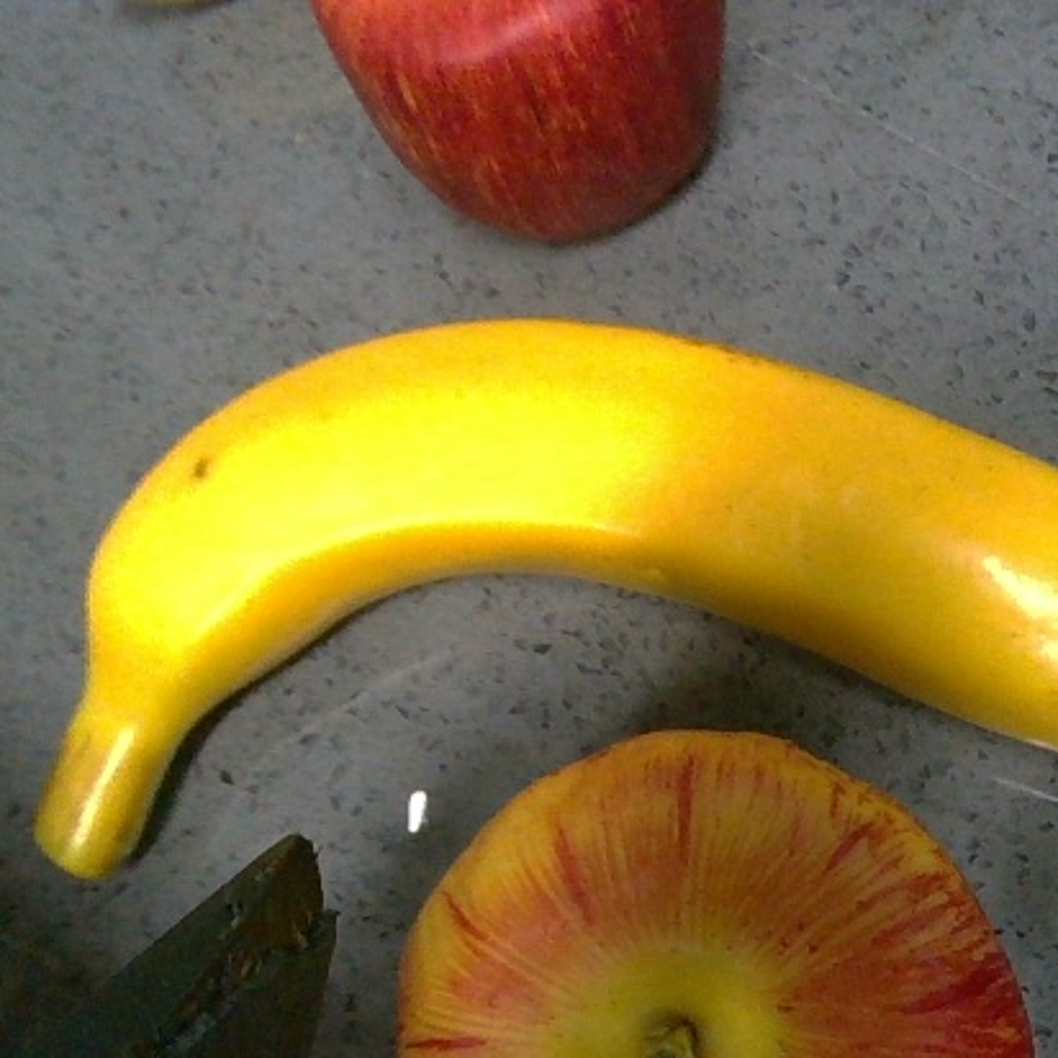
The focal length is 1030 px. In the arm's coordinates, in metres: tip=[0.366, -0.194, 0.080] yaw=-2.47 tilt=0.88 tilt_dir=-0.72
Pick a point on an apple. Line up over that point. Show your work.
Apple: at (715, 992)
Where the gripper would land: (725, 847)
Offset right in the picture ≈ -0.001 m
Offset up in the picture ≈ -0.014 m
Picture right, in the arm's axes = (cos(yaw), sin(yaw)) = (cos(-2.47), sin(-2.47)) = (-0.783, -0.622)
Picture up, in the arm's axes = (-sin(yaw), cos(yaw)) = (0.622, -0.783)
Move = offset right × picture right + offset up × picture up = -0.001 × (-0.783, -0.622) + (-0.014) × (0.622, -0.783) = (-0.008, 0.012) m
Target = tip + move = (0.366, -0.194) + (-0.008, 0.012) = (0.358, -0.182) m
Length of the move = √((-0.008)² + 0.012²) = 0.014 m
Lined up before the move (within 0.02 m)? 0.014 < 0.02, so yes
